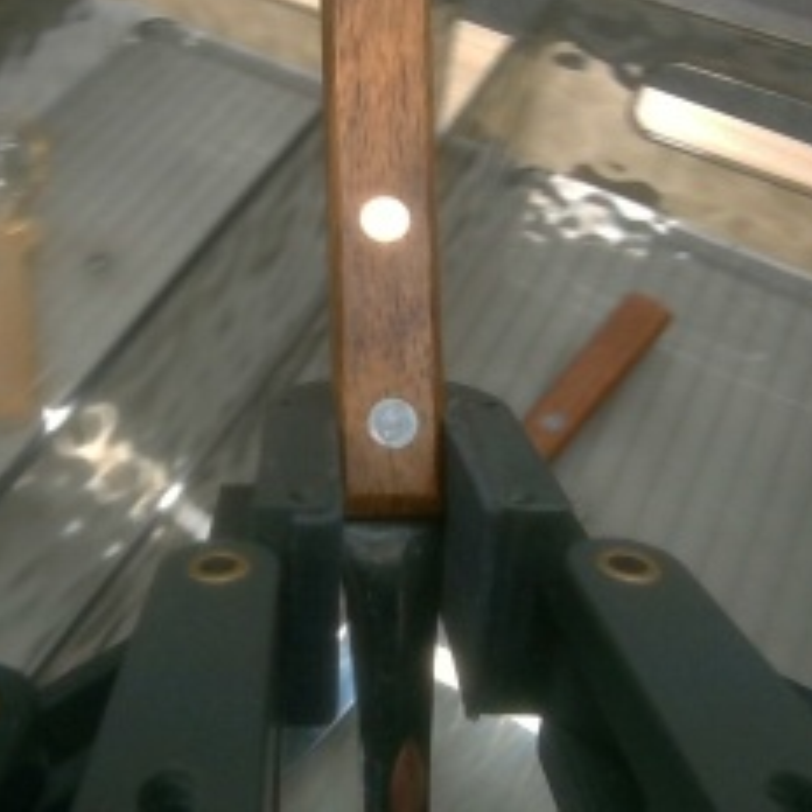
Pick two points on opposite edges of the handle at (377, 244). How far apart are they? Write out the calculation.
Physical size ≈ 1.1 cm
Endpoints: (329, 246), (431, 243)
Size in the image = sqrt((431 - 329)^2 + (246 - 243)^2) = 102 px
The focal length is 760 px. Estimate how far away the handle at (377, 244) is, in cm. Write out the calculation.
Distance from the camera = focal length * physical size / size in the image = 760 * 1.1 / 102 = 8.2 cm
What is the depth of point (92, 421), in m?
0.169
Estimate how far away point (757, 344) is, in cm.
25.4
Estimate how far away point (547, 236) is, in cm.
28.0
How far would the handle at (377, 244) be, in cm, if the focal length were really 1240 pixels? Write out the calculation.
Distance from the camera = focal length * physical size / size in the image = 1240 * 1.1 / 102 = 13.4 cm
